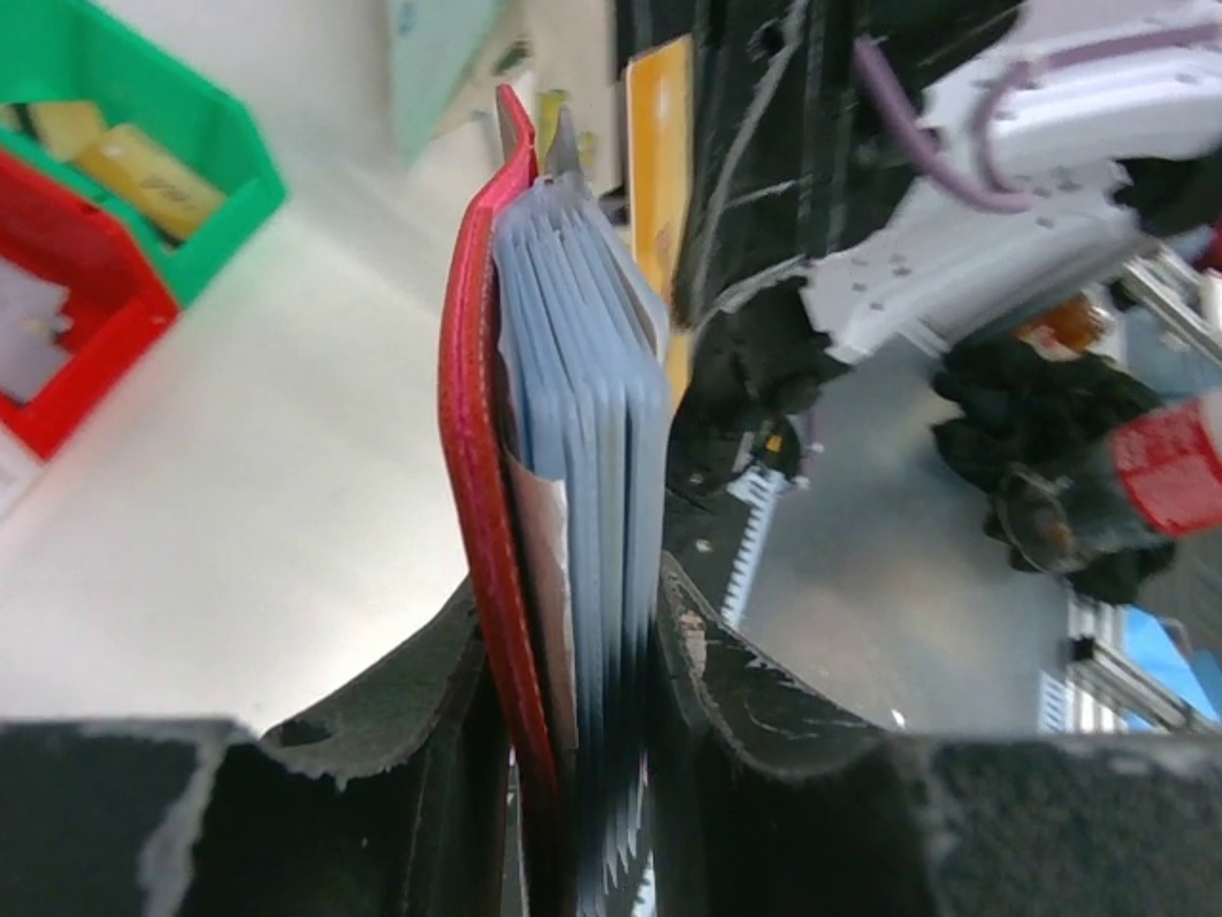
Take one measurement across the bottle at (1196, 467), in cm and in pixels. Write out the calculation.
Physical size ≈ 10.4 cm
Endpoints: (1177, 403), (1214, 526)
Size in the image = √((1214 − 1177)² + (526 − 403)²) = 128 px
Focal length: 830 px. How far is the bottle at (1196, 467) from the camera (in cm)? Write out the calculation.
Distance from the camera = focal length × physical size / size in the image = 830 × 10.4 / 128 = 67.4 cm
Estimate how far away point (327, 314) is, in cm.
56.8
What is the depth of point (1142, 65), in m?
0.375
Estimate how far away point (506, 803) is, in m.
0.112
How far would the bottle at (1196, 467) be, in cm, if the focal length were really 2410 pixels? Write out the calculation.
Distance from the camera = focal length × physical size / size in the image = 2410 × 10.4 / 128 = 195.8 cm
